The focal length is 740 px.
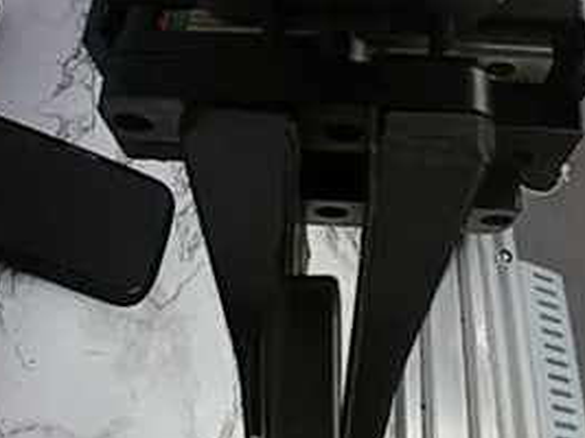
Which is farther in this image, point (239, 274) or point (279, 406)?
point (239, 274)

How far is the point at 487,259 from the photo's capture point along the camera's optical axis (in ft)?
1.515

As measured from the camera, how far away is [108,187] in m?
0.361

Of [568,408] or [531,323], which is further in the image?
[531,323]

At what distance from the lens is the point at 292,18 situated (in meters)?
0.122

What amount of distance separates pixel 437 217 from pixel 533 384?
324mm

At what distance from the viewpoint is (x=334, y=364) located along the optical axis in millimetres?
92

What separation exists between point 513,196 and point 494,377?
0.849 feet

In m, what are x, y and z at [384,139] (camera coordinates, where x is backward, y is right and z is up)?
(-0.127, 0.016, 0.014)

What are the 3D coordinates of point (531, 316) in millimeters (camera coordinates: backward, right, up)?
(-449, 149, -64)

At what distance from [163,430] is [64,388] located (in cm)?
4.6

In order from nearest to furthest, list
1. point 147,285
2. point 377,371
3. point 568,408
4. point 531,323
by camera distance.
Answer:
point 377,371 < point 147,285 < point 568,408 < point 531,323

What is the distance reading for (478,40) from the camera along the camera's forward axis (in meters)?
0.136

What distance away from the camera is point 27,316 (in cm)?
31.5

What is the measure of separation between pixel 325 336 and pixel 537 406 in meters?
0.354

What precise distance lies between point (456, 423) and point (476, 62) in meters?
0.284

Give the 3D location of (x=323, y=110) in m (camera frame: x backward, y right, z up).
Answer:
(-0.130, 0.005, 0.019)

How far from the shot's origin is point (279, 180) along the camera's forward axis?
12.8 centimetres

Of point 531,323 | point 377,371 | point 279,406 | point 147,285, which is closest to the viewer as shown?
point 279,406

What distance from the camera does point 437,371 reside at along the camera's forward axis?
394mm

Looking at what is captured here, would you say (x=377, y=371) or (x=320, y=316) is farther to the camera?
(x=377, y=371)

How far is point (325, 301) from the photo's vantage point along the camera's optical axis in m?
0.096
